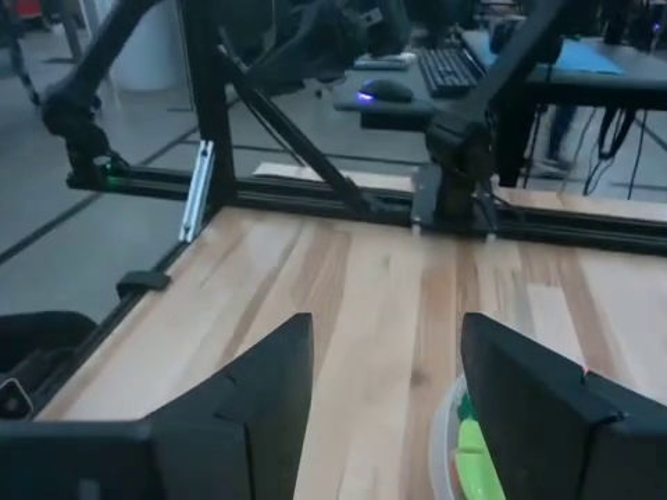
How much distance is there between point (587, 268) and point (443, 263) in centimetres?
19.1

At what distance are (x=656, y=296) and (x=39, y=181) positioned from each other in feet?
9.739

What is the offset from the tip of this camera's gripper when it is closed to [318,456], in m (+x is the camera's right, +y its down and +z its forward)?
(-0.026, 0.150, 0.261)

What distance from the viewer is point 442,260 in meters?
0.604

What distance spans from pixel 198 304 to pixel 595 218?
57.9 cm

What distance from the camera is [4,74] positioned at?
3.466 metres

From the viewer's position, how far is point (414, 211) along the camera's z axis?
0.665 m

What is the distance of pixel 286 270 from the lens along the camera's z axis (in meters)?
0.585

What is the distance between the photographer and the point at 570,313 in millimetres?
516

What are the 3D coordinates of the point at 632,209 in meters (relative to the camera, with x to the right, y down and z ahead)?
(0.475, -0.065, 0.699)

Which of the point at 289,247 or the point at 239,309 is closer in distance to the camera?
the point at 239,309

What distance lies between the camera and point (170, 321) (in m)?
0.504

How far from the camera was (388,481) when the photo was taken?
0.352m

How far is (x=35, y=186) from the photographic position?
256.7cm

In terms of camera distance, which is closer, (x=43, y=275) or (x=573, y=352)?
(x=573, y=352)

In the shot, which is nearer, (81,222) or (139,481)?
(139,481)

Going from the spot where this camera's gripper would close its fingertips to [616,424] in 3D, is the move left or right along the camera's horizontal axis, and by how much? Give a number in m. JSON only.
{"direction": "right", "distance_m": 0.022}

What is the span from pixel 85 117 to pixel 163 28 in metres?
3.715

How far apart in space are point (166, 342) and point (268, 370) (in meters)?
0.441

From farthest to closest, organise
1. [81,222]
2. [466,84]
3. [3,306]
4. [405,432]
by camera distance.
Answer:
[81,222] → [3,306] → [466,84] → [405,432]

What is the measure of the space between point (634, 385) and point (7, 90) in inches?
197.71

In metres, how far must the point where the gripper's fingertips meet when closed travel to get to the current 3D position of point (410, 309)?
0.424

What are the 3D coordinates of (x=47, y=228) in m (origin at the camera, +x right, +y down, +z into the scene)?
(-1.384, -0.104, 2.223)

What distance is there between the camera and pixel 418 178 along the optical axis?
0.757m

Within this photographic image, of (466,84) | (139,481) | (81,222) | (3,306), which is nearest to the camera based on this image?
(139,481)

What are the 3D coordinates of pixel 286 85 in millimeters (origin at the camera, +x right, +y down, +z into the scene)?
(-42, -151, 417)

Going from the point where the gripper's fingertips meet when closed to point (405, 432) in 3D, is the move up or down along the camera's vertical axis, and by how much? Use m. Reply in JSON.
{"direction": "down", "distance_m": 0.139}
